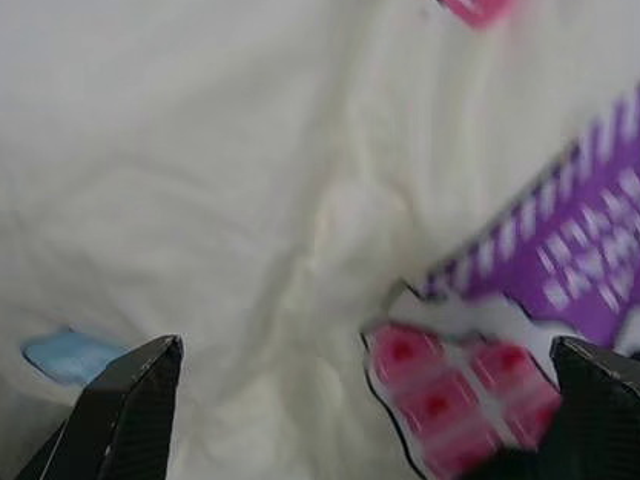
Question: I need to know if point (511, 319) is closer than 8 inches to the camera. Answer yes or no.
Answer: No.

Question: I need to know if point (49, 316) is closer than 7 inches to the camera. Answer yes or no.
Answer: No.

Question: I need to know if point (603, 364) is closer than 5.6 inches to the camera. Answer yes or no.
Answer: Yes.

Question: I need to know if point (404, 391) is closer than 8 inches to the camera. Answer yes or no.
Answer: No.

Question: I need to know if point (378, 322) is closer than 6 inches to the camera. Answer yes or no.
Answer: No.

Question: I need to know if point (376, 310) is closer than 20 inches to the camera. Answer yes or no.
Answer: Yes.

